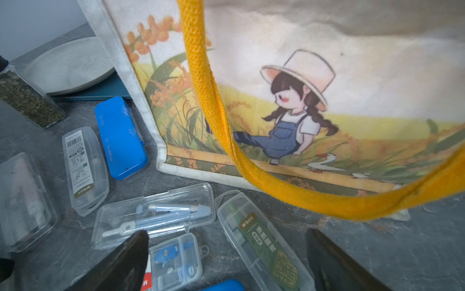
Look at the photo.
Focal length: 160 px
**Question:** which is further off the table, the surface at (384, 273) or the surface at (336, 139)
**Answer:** surface at (336, 139)

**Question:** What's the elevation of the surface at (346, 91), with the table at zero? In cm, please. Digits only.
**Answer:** 13.9

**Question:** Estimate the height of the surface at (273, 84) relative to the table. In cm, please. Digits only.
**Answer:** 13.7

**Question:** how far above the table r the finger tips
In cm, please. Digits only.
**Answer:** 10.5

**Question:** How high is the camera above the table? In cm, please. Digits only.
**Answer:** 21.2

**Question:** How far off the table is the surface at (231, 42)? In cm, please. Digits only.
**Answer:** 15.9

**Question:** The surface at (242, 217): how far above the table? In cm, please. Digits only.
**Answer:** 1.8

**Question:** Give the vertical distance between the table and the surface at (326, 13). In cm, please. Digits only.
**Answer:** 17.7

